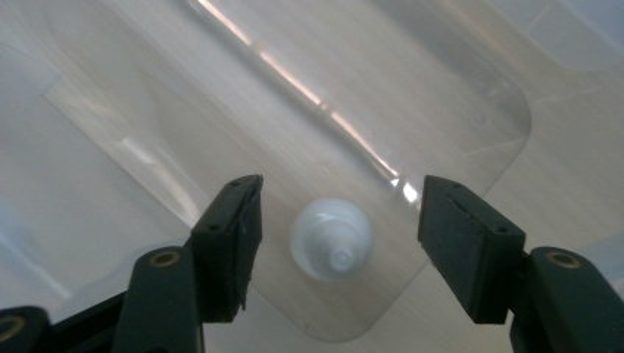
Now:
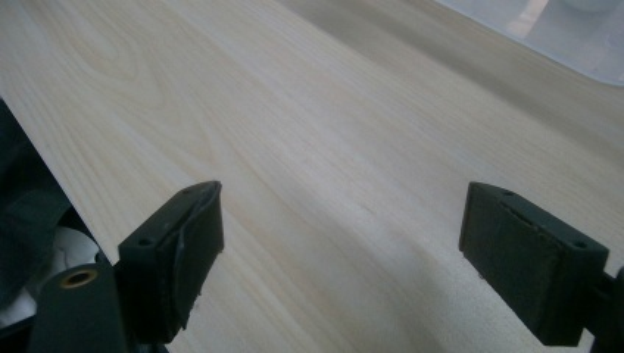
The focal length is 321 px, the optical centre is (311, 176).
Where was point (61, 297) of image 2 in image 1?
on the gripper
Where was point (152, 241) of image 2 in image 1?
on the gripper
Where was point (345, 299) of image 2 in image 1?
out of view
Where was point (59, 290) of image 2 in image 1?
on the gripper
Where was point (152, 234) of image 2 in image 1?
on the gripper
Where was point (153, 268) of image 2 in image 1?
on the gripper
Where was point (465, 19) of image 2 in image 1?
hidden
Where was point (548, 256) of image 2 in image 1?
on the gripper
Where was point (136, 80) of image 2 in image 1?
out of view
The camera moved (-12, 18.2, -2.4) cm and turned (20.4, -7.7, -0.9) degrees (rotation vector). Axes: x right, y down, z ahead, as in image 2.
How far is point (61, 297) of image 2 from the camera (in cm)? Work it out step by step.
In image 1: it moves with the camera, so can't triangulate
Depth: about 5.6 cm
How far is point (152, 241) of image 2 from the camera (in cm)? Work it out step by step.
In image 1: it moves with the camera, so can't triangulate
Depth: about 6.4 cm
